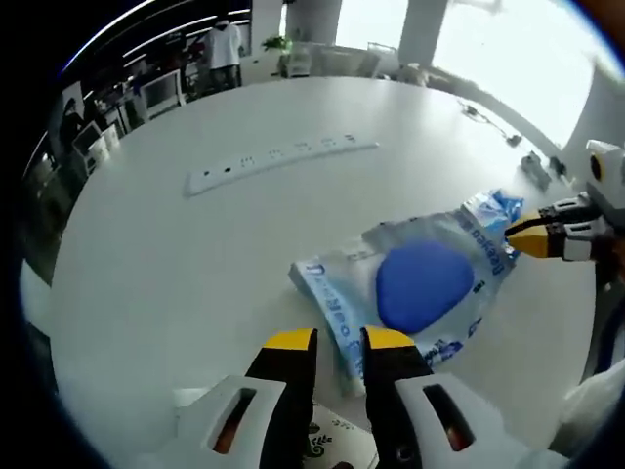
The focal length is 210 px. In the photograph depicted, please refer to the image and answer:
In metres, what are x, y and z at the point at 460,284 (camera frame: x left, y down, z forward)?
(-0.118, 0.041, 0.163)

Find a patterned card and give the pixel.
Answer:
(327, 445)

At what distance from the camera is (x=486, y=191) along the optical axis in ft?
0.91

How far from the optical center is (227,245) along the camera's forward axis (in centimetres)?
18.0

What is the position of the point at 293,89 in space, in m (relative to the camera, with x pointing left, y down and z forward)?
(0.119, -0.459, 0.498)

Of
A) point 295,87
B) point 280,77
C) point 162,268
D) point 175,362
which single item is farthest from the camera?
point 280,77

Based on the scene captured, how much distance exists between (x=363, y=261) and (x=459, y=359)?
0.12 m

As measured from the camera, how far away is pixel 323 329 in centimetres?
14.6

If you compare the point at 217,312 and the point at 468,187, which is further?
the point at 468,187

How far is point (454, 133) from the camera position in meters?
0.42

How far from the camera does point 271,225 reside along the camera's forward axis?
19.8cm

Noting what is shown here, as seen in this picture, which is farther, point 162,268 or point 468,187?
point 468,187

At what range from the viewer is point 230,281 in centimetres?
16.0

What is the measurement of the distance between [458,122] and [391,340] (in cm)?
70.7

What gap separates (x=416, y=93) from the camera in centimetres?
66.2

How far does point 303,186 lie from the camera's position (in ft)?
0.77

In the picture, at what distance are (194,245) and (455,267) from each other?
0.26 m

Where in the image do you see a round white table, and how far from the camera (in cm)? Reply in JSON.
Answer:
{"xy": [195, 264], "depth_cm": 16.5}

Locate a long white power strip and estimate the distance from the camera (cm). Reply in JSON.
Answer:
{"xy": [281, 161], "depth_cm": 26.0}

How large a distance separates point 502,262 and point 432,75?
2.17 m
